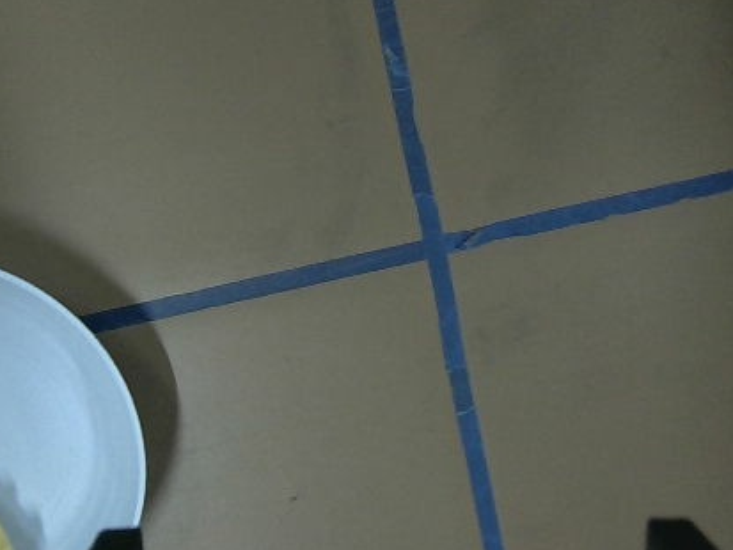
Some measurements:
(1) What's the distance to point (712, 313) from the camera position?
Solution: 16.3 inches
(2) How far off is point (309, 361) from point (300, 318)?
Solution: 0.9 inches
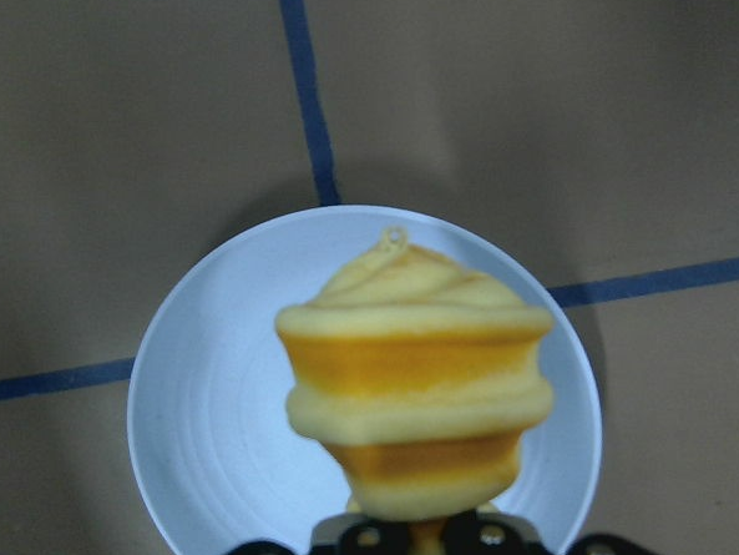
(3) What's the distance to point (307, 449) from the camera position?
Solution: 10.7 inches
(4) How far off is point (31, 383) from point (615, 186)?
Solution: 11.1 inches
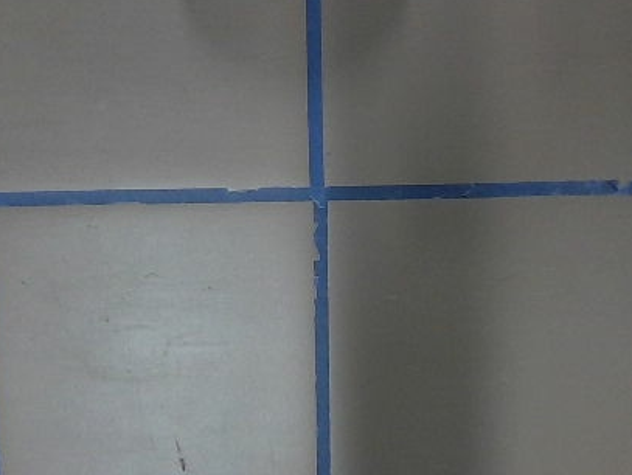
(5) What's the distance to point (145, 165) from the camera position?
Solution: 19.4 inches
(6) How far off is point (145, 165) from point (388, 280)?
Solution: 7.3 inches
